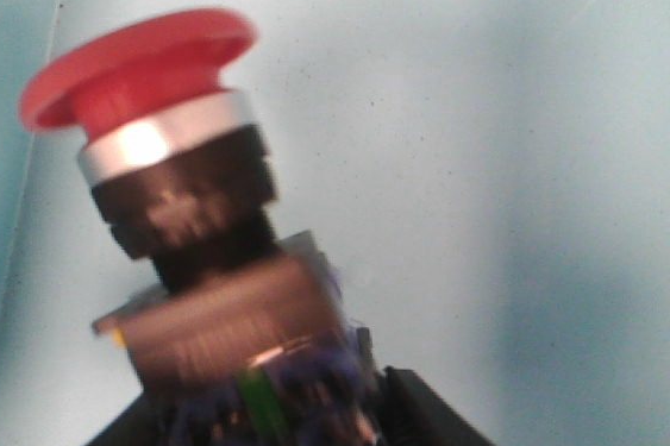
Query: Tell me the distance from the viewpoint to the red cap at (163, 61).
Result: 91 mm
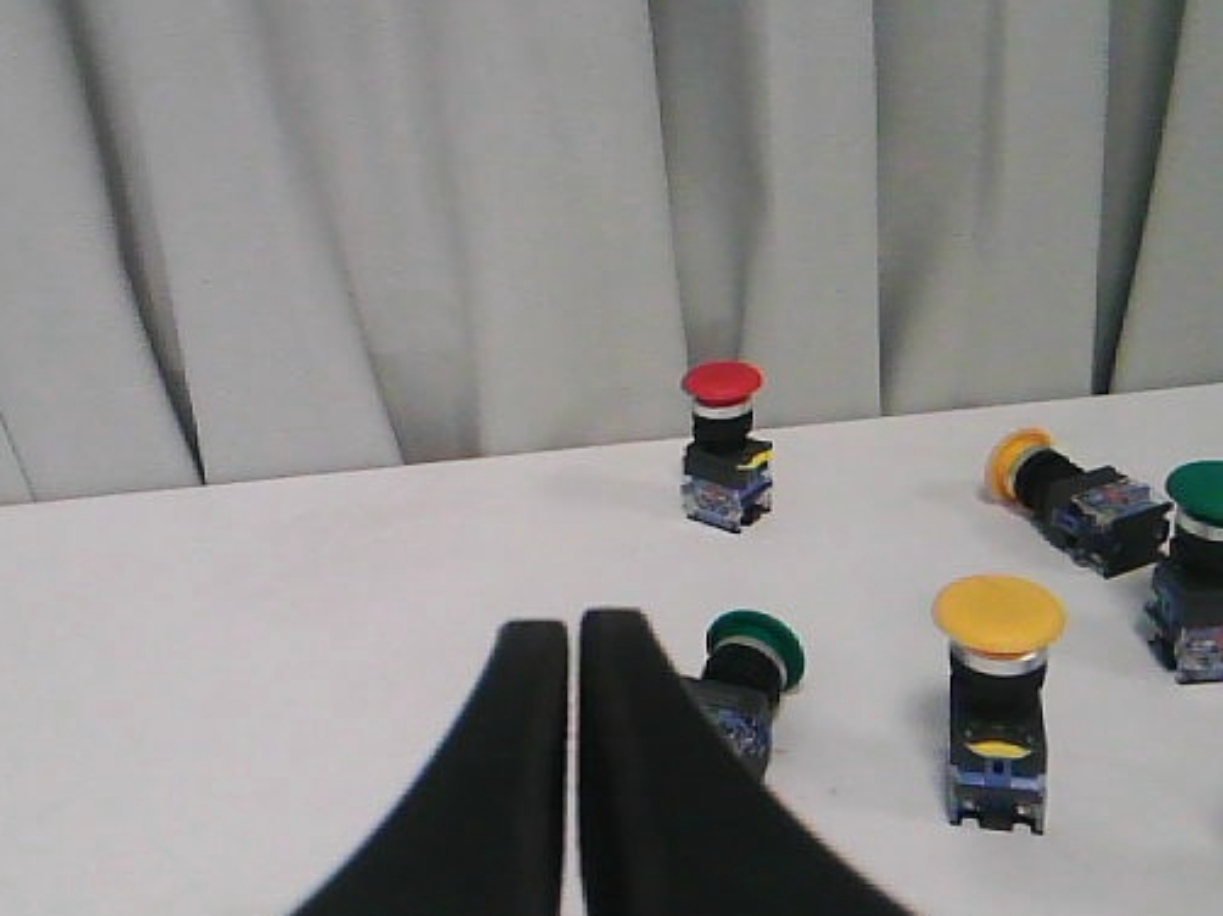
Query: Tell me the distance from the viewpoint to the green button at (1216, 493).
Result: 416 mm
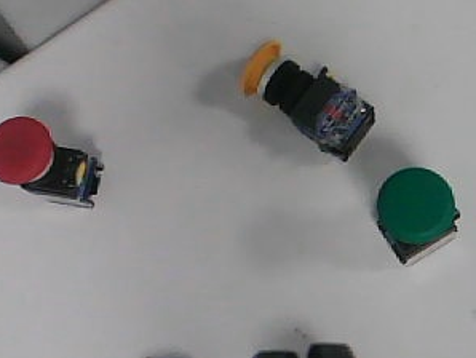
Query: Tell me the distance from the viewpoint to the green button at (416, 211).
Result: 385 mm
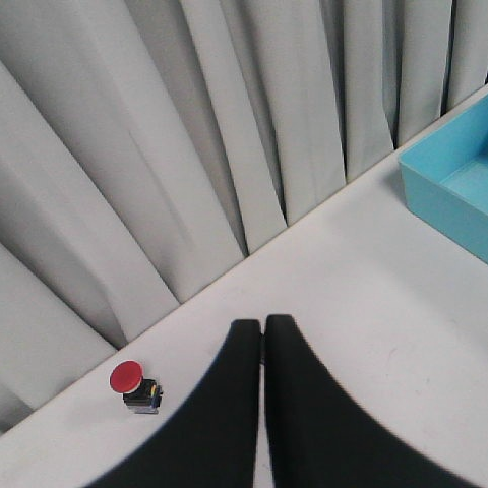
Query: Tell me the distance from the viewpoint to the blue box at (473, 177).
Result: 752 mm
